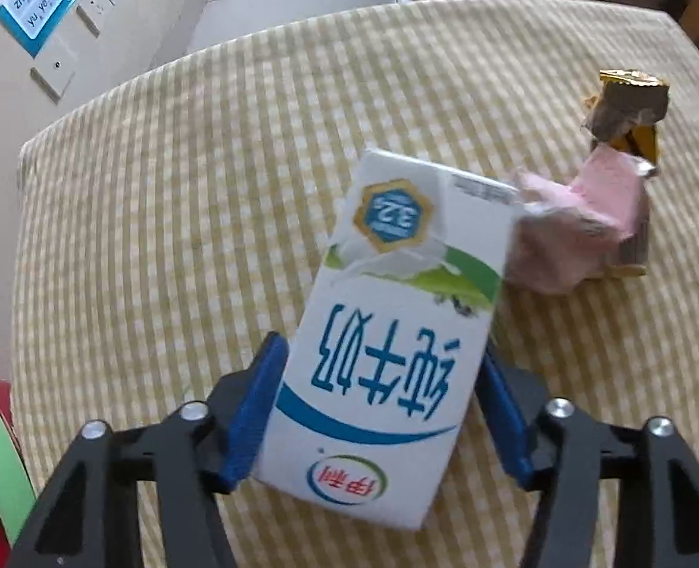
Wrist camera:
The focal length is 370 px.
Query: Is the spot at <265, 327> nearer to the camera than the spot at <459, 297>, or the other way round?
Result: spot at <459, 297>
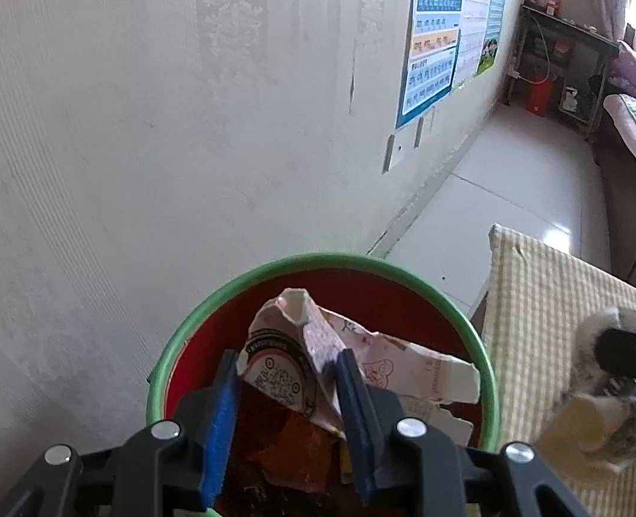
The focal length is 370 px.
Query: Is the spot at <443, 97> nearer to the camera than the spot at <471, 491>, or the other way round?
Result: spot at <471, 491>
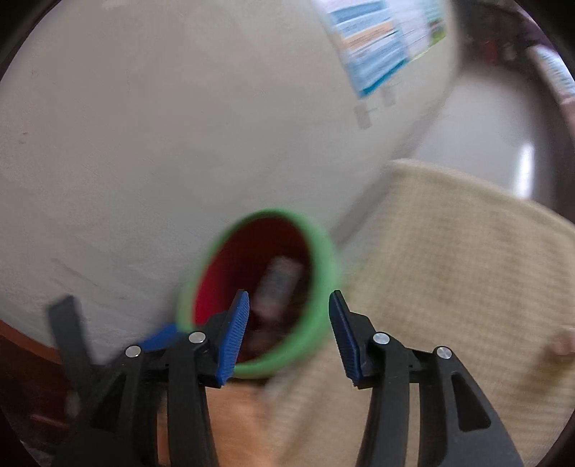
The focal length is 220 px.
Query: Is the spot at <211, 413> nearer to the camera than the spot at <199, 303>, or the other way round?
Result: spot at <211, 413>
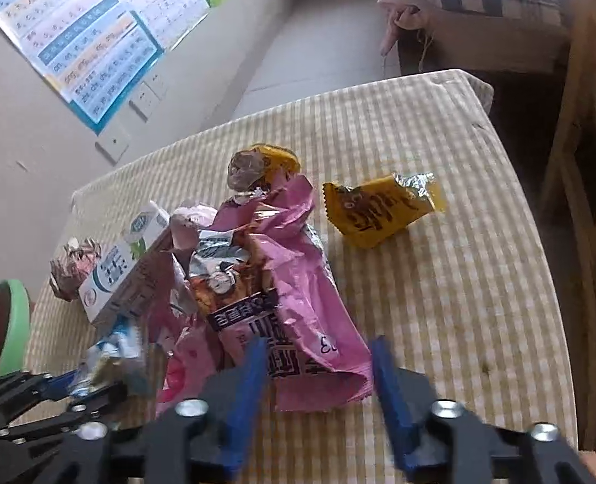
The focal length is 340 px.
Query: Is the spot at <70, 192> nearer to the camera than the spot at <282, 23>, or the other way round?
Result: spot at <70, 192>
